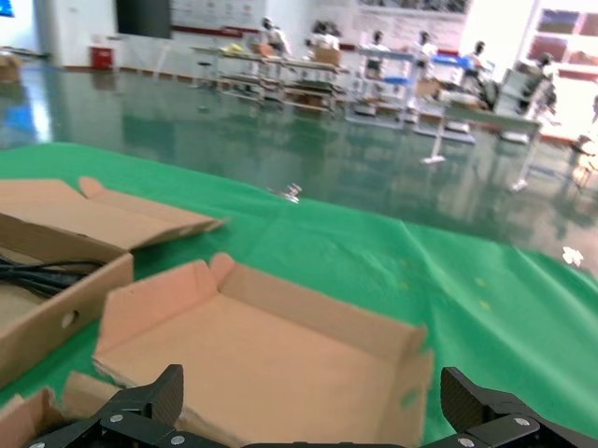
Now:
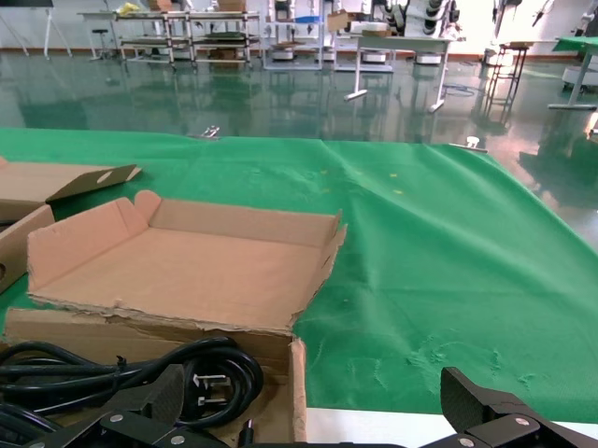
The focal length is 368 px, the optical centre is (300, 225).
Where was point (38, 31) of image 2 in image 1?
[154, 57]
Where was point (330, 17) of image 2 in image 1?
[420, 83]
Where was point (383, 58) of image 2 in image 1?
[466, 128]
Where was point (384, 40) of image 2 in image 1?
[472, 113]
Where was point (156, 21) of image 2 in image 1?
[255, 63]
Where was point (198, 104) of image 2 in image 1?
[276, 141]
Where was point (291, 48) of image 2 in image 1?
[374, 104]
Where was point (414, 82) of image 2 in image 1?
[495, 156]
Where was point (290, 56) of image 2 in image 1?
[372, 111]
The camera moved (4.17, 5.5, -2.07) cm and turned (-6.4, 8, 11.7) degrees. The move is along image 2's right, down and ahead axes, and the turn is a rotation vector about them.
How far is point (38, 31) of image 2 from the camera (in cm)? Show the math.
Match in image 1: (154, 57)
Lens distortion: small
Corrected for the turn = (154, 57) rotated by (6.4, -8, -11.7) degrees = (39, 33)
Disparity in y = 33 - 31 = 2 px, too small to triangulate
Depth by eye ≈ 525.3 cm
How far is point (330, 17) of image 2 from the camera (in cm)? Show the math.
Match in image 1: (420, 83)
Lens distortion: small
Corrected for the turn = (420, 83) rotated by (6.4, -8, -11.7) degrees = (335, 22)
Disparity in x = 335 - 330 = 5 px, too small to triangulate
Depth by eye ≈ 323.6 cm
